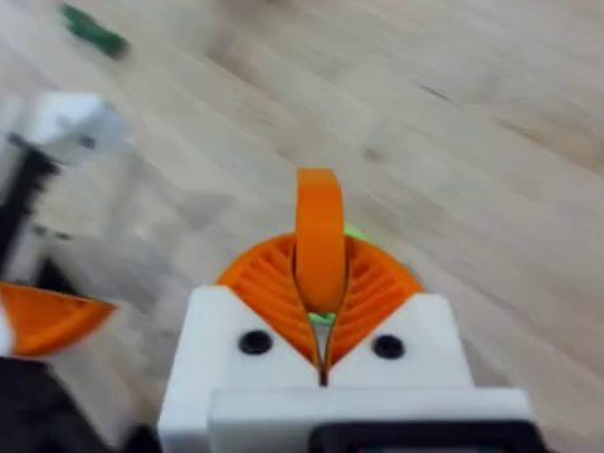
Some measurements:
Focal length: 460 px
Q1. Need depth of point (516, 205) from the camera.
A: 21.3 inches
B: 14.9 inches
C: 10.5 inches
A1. B

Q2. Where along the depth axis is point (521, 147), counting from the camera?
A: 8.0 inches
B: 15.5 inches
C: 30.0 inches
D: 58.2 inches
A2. B

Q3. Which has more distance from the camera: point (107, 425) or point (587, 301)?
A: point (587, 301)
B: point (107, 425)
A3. B

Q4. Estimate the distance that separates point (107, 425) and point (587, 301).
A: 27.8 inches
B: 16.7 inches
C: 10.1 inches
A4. B

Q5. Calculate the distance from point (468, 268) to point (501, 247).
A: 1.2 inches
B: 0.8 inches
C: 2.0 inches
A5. A

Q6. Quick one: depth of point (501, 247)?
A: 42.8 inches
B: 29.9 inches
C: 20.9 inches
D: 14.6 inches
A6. D

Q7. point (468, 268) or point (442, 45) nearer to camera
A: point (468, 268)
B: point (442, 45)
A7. A

